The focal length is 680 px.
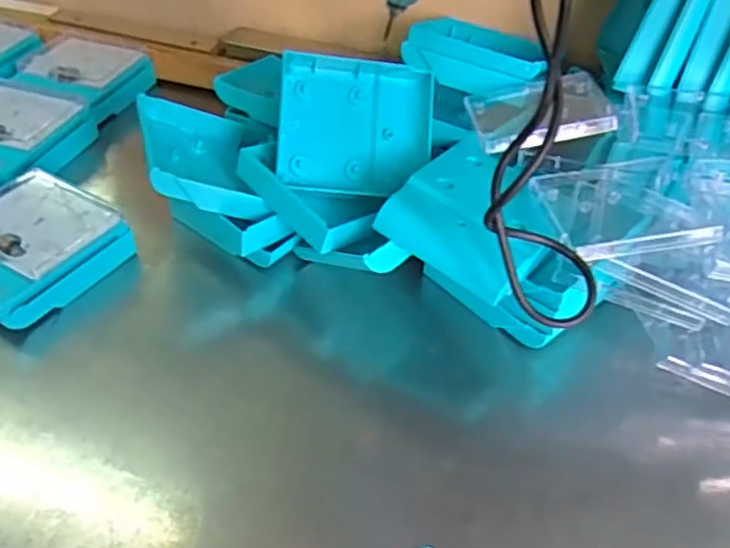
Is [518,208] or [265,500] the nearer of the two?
[265,500]

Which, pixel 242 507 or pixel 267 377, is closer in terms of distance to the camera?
pixel 242 507

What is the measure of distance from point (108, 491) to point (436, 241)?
0.250 metres

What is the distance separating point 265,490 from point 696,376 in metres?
0.275

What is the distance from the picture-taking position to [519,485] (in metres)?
0.409

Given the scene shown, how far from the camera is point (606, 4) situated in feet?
1.954

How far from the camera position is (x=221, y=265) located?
53.8cm

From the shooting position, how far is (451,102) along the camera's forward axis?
0.603 meters

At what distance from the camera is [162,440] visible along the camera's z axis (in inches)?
16.36

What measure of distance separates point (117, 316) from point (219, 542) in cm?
19.8

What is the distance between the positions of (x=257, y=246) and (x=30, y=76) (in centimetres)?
33.9

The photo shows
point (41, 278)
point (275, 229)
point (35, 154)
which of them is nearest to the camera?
point (41, 278)

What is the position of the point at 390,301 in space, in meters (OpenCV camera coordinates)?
(0.020, 0.021, 0.528)

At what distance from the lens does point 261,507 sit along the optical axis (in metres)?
0.388

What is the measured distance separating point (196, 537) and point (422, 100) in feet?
1.126

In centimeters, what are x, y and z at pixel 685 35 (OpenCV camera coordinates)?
(23.0, -17.1, 48.9)

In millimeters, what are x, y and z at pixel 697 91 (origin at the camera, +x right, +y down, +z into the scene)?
(246, -135, 503)

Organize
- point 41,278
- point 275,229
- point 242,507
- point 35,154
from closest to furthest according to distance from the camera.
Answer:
point 242,507 < point 41,278 < point 275,229 < point 35,154

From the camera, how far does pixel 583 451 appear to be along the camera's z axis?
1.405ft

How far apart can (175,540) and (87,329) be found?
181mm

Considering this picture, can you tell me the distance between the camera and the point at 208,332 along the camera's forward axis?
49.9 centimetres

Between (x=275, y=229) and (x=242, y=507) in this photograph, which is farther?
(x=275, y=229)

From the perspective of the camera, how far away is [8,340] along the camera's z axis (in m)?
0.462
